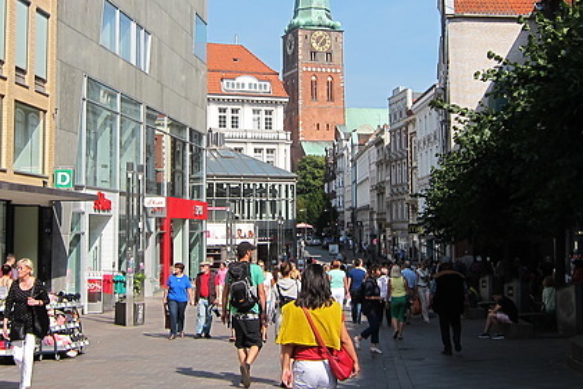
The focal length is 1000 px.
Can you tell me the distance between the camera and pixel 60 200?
28.2 meters

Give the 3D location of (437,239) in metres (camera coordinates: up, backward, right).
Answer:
(-1.74, -39.26, 5.70)

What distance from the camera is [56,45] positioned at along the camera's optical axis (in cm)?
2989

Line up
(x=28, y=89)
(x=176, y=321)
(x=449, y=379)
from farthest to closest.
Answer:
(x=28, y=89), (x=176, y=321), (x=449, y=379)

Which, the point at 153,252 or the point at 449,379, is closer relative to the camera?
the point at 449,379

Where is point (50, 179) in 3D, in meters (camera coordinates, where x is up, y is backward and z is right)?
(0.44, -29.65, -7.21)

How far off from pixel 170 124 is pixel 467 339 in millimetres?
24918

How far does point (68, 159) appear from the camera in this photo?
3065cm

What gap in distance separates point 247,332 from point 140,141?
2608 cm

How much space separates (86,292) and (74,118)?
558cm

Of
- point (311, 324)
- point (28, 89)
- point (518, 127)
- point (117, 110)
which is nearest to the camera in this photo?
point (311, 324)

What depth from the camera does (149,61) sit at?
4002 cm

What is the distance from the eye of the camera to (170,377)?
14.7 metres

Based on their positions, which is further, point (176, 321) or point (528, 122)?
point (176, 321)

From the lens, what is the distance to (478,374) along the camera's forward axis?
1479 cm

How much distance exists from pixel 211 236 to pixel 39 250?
118 feet

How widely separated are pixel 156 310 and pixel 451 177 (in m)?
11.3

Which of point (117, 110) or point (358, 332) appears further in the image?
point (117, 110)

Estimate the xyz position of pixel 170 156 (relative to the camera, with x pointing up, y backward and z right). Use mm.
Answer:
(1684, -43744, -5354)

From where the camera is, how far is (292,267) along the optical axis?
19.0 m

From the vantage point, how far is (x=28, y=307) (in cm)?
1297

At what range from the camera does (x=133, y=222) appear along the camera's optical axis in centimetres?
3710

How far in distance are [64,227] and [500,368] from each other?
61.9 feet
